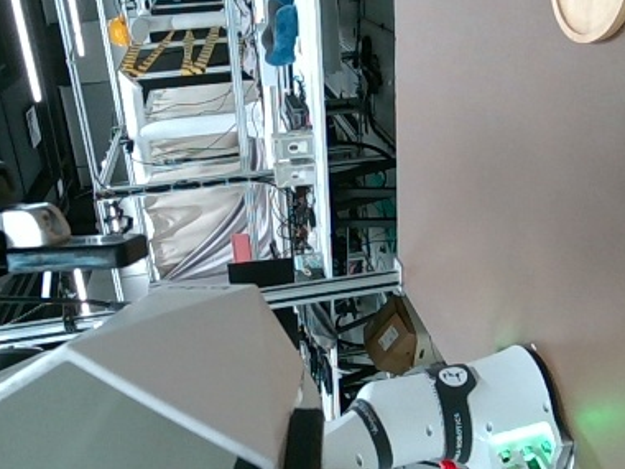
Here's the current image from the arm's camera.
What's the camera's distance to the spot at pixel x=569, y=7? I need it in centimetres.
64.7 centimetres
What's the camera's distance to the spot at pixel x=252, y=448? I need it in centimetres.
13.6 centimetres
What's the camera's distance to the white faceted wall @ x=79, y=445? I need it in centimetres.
18.0 centimetres
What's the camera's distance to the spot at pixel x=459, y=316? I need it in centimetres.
119.0 centimetres
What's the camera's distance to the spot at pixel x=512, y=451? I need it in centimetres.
82.4 centimetres
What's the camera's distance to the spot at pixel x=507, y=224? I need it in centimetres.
91.8 centimetres
